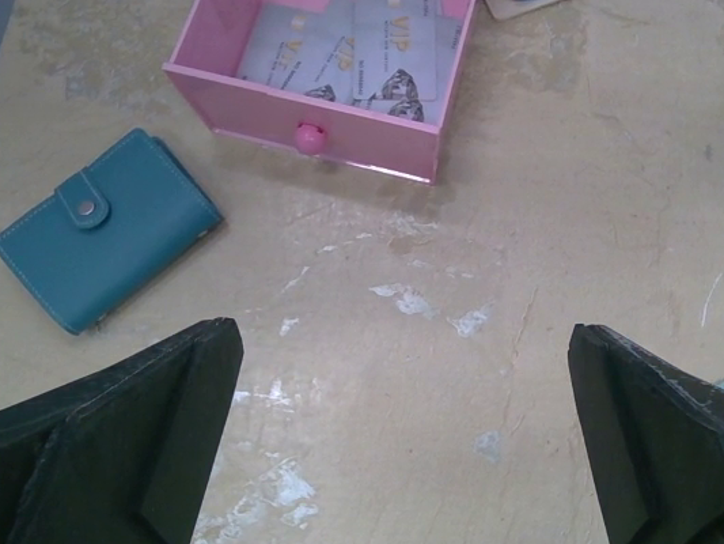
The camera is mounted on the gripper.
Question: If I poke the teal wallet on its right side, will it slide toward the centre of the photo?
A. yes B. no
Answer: B.

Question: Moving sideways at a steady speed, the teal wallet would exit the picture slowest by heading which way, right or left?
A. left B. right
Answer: B.

